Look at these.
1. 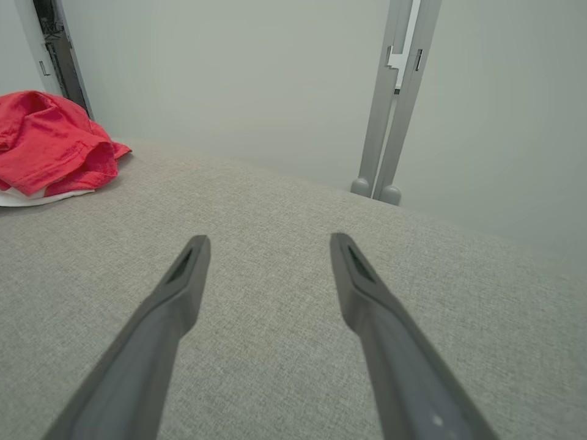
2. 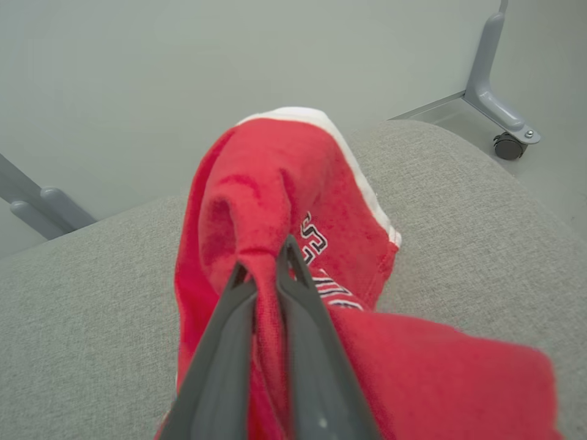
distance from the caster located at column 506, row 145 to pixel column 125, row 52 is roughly 82.7 cm
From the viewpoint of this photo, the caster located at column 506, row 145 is 76.0 cm away.
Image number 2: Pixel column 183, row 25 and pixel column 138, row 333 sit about 44.2 cm from each other.
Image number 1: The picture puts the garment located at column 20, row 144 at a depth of 29.4 cm.
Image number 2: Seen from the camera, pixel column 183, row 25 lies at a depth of 43.1 cm.
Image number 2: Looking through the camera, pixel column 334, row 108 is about 65.0 cm away.
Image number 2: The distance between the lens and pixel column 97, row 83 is 43.9 cm.
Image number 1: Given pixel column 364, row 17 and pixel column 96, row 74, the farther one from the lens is pixel column 96, row 74.
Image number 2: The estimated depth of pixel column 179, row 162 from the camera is 60.1 cm.
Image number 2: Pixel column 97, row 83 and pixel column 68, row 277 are 34.9 cm apart.
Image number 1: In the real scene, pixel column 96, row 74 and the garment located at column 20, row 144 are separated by 84.1 cm, point to point.
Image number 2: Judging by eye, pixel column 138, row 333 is 20.3 cm from the camera.
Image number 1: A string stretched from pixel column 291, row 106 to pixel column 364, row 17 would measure 22.3 cm.
